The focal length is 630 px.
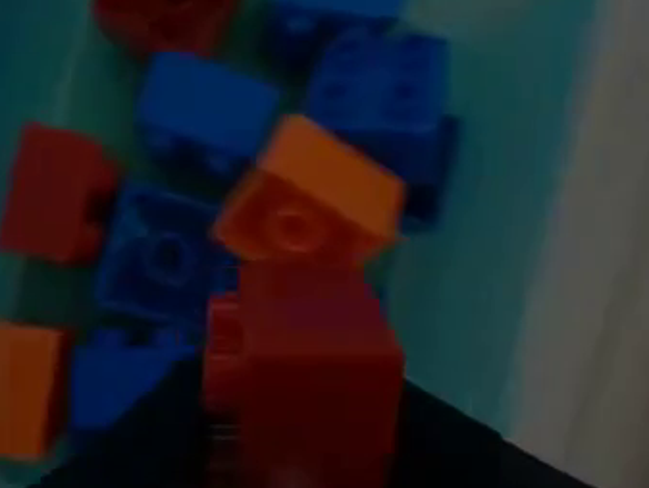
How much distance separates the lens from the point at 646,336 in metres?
0.210

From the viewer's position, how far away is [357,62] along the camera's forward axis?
6.24 inches

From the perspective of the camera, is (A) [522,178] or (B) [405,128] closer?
(B) [405,128]

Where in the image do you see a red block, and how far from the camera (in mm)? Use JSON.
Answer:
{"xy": [307, 413], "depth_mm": 78}

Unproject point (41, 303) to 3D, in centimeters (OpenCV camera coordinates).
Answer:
(-8.0, 1.7, 16.6)

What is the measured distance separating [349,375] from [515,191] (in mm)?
143

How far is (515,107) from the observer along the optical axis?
8.16 inches

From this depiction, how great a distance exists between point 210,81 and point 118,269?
51 mm

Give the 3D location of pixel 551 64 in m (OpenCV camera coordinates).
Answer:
(0.070, -0.056, 0.211)

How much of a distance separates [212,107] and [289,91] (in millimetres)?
37

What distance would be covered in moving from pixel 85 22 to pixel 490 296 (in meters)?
0.146

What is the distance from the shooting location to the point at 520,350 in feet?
0.661

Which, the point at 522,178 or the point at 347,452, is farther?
the point at 522,178

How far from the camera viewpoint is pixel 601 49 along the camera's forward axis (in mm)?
215

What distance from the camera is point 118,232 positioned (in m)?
0.149

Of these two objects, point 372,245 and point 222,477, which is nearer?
point 222,477

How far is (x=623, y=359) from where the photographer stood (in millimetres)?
208

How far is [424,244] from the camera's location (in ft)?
0.648
